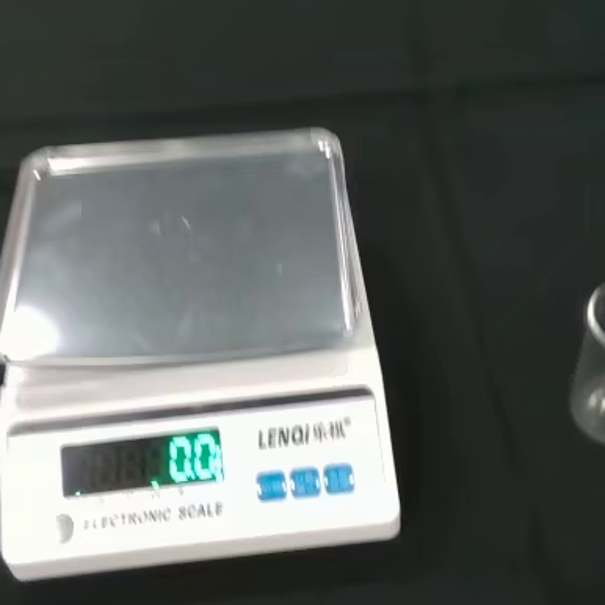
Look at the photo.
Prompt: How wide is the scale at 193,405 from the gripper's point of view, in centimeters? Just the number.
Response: 18.4

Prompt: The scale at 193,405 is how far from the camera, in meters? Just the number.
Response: 0.465

